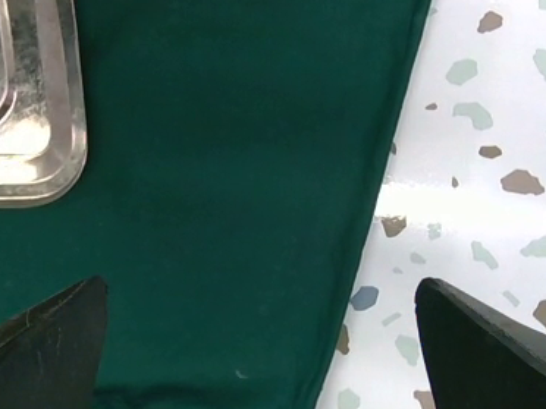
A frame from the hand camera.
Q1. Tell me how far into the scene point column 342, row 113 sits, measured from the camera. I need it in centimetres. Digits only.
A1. 26.9

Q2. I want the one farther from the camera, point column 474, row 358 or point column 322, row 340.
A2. point column 322, row 340

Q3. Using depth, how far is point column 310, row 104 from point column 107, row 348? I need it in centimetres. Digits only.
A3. 16.7

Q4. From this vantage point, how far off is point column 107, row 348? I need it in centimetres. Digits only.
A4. 30.6

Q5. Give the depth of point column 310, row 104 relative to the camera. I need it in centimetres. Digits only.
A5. 26.9

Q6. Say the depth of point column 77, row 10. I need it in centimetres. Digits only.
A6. 26.0

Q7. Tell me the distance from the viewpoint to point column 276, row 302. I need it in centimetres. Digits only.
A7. 29.6

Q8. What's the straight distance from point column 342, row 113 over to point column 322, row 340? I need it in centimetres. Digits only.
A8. 11.8

